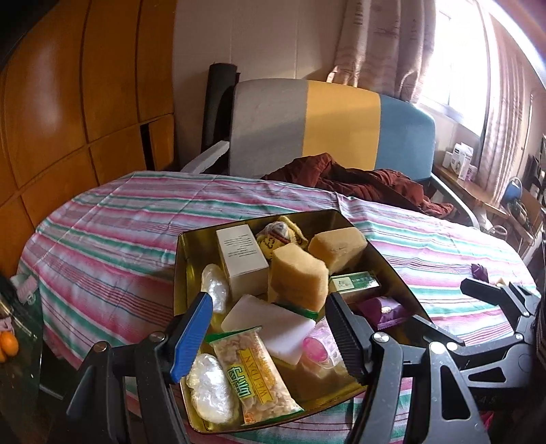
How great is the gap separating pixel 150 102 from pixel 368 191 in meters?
1.209

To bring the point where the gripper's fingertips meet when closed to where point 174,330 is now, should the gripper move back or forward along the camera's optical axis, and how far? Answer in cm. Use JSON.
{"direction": "back", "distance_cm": 5.0}

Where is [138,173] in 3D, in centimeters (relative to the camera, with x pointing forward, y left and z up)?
(63.4, 47.2, 23.8)

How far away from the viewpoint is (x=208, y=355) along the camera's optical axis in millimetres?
177

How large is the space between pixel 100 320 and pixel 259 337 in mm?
241

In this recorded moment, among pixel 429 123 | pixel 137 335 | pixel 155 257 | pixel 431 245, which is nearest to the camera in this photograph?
pixel 137 335

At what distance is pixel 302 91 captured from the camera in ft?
2.744

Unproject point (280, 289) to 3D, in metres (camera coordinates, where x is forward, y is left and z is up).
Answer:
(0.240, -0.014, -0.059)

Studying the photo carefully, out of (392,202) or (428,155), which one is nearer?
(392,202)

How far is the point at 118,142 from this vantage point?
749 mm

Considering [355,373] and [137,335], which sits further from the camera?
[137,335]

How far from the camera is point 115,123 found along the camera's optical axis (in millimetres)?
686

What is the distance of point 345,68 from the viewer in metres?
0.832

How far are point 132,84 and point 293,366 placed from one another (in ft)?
4.181

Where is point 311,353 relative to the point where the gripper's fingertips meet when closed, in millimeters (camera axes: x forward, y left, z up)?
(53, -43, -79)

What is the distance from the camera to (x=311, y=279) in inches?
8.19

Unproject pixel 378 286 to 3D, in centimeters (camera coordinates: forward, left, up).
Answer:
(25.1, -14.9, -6.4)

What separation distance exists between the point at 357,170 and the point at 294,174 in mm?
218

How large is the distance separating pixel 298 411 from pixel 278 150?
3.360ft

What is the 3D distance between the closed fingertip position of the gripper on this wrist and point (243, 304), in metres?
0.122

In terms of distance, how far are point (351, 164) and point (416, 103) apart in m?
0.642

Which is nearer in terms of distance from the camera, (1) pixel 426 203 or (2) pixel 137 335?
(2) pixel 137 335

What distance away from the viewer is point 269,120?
916 millimetres

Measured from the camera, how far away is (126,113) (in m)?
0.735

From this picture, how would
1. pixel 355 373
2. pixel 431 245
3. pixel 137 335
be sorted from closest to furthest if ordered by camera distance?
pixel 355 373
pixel 137 335
pixel 431 245

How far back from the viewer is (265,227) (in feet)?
1.070

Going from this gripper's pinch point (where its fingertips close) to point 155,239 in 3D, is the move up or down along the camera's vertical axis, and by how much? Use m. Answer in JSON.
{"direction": "up", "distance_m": 0.034}
